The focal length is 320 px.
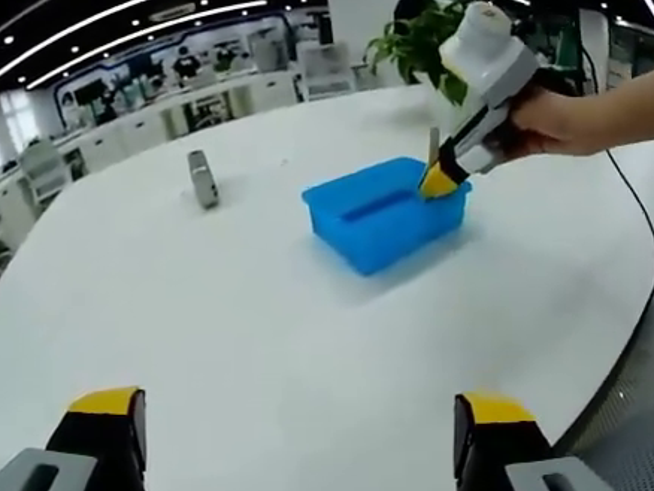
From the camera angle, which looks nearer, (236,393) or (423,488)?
(423,488)

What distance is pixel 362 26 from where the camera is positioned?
2.772m

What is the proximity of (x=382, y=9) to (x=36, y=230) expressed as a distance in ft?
10.632

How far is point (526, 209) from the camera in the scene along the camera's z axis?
0.373 meters

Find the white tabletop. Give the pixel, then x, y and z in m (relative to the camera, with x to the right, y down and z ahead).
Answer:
(257, 348), at (-0.058, 0.088, 0.254)

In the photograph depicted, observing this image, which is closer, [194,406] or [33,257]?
[194,406]

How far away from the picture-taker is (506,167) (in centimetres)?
48.0

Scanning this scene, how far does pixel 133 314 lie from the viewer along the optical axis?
0.976 ft

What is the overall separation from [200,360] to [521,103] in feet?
1.153

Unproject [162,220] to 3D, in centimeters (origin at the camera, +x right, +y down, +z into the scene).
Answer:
(-27.0, -4.1, 46.7)

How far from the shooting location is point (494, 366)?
8.26 inches

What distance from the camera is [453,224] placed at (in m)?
0.351

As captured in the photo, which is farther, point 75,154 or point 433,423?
point 75,154

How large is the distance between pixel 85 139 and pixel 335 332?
105.97 inches

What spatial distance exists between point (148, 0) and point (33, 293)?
5.132 m

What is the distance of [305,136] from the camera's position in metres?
0.713

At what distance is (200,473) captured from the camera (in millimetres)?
163

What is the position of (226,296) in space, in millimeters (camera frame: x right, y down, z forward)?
(-103, 53, 310)
